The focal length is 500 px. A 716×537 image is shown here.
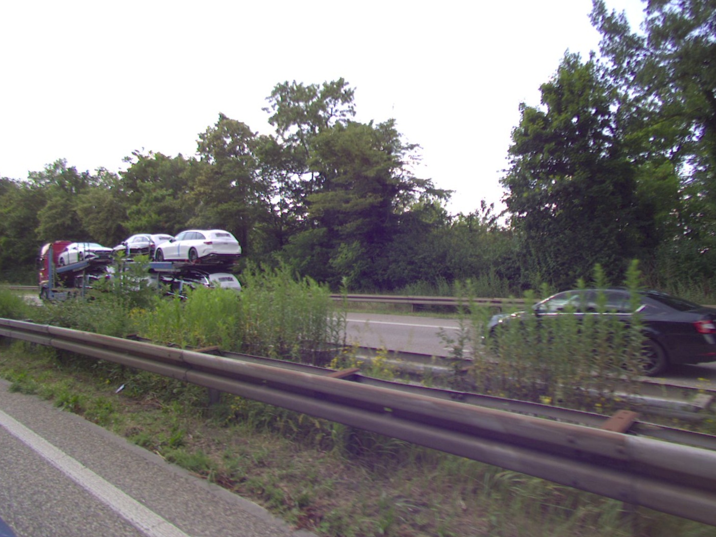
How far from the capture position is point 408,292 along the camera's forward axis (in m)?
24.2

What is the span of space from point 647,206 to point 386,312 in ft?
38.5

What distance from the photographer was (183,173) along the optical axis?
144ft

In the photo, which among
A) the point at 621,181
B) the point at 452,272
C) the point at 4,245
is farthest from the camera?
the point at 4,245

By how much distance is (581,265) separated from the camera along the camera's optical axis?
19196 millimetres

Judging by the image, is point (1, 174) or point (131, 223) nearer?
point (131, 223)

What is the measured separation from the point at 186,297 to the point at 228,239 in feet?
45.0

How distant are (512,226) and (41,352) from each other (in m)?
22.0

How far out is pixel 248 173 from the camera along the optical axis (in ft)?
122

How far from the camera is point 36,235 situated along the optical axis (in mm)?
61194

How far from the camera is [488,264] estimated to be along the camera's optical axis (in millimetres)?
21875

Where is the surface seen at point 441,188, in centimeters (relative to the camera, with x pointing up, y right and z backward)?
(421, 452, -2703)

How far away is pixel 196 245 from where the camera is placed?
21437 millimetres

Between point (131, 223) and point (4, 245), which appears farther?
point (4, 245)

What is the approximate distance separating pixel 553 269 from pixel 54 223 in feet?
164

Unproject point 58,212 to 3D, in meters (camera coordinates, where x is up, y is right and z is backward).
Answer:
(5.41, -29.74, -51.83)

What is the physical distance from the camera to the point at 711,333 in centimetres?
750

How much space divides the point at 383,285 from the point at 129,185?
31.0 m

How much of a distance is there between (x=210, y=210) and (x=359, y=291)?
1531 cm

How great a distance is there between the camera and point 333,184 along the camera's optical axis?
32.9 m

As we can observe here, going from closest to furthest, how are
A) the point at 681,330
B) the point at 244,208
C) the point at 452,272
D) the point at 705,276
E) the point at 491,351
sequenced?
the point at 681,330, the point at 491,351, the point at 705,276, the point at 452,272, the point at 244,208

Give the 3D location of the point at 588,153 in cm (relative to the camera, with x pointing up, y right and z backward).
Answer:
(418, 868, -1852)

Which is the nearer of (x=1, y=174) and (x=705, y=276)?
(x=705, y=276)
